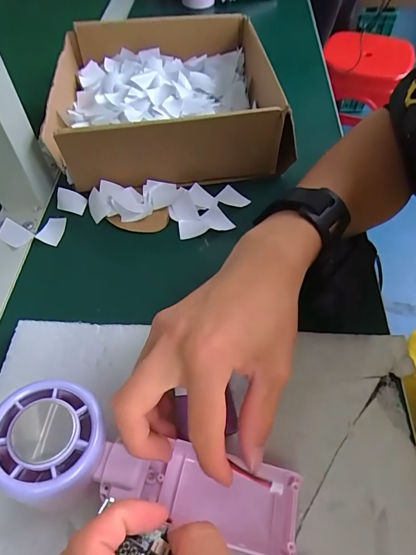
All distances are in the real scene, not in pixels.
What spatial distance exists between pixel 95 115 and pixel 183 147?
0.106 metres

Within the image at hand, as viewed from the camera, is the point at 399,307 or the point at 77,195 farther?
the point at 399,307

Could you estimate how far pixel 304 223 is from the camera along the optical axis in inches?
9.95

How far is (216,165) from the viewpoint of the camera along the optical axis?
36.9 centimetres

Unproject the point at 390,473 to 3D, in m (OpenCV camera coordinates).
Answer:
(0.107, 0.115, 0.225)

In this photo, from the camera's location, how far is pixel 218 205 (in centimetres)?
36.1

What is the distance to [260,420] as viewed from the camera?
20.7 centimetres

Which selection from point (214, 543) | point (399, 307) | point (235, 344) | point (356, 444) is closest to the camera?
point (214, 543)

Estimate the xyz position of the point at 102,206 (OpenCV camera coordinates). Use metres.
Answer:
(-0.098, -0.066, 0.356)

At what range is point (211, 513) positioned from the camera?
209 mm

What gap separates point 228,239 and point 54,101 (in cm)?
21.2

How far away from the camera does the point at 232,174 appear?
0.380 metres

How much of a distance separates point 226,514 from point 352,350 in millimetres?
139

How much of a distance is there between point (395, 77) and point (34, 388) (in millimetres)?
1329

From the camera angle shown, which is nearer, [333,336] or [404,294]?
[333,336]

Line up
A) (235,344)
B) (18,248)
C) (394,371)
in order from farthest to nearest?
(18,248)
(394,371)
(235,344)

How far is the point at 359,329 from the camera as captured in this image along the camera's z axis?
284 mm

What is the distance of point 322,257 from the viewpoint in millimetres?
266

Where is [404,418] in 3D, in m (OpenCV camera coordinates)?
(0.128, 0.091, 0.249)

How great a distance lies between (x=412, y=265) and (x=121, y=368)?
1.154 meters

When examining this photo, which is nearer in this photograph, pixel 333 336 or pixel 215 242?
pixel 333 336

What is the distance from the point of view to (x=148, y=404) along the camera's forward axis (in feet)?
0.630

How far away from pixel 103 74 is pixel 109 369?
0.344 m
